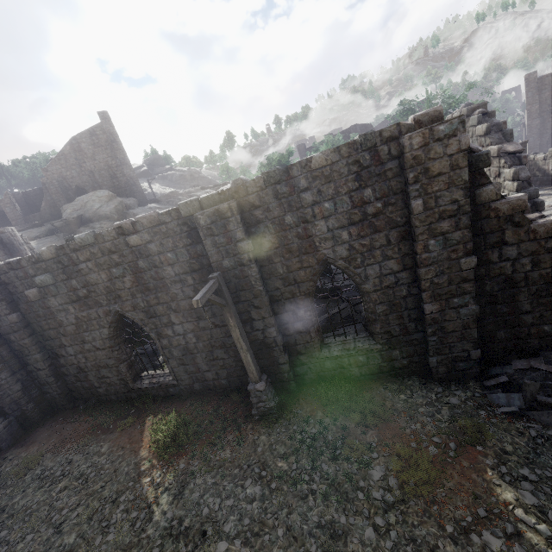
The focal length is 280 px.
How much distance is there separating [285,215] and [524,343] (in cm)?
776

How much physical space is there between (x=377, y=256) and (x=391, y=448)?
4.85m

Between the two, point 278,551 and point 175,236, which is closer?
point 278,551

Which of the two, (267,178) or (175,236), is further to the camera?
(175,236)

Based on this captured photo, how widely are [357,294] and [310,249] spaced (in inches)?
278

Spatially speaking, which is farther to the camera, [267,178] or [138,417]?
[138,417]

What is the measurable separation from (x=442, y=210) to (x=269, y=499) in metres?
7.93

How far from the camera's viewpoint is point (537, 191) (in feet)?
33.1

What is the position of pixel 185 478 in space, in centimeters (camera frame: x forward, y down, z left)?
(736, 540, 243)

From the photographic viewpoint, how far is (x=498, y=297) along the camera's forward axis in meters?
7.55

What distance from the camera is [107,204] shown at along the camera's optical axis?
3397cm

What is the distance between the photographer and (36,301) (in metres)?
10.2

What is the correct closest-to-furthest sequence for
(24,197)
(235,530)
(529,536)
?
1. (529,536)
2. (235,530)
3. (24,197)

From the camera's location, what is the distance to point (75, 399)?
11.8 metres

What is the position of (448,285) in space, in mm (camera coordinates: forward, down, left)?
(7332, 263, -4571)

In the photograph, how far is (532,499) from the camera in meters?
5.23

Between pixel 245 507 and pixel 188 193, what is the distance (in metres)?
42.9

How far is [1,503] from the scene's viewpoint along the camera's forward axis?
26.2 feet

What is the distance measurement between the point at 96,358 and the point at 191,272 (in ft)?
18.8

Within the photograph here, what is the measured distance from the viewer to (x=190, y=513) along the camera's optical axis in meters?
6.48

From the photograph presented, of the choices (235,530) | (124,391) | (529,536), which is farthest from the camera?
(124,391)

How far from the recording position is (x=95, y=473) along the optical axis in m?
8.20

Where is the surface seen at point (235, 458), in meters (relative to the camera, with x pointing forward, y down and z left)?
(7.53, 4.98, 1.12)
